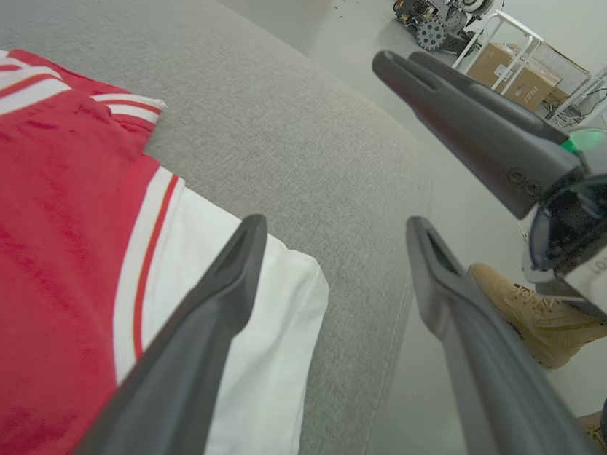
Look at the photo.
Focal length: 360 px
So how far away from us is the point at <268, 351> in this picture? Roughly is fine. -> 17 cm
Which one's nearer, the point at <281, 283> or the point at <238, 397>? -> The point at <238, 397>
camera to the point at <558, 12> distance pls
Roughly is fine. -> 266 cm
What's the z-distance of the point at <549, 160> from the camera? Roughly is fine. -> 10 cm
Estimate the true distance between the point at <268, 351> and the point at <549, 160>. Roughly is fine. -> 14 cm
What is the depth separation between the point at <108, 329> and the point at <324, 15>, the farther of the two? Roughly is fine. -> 197 cm
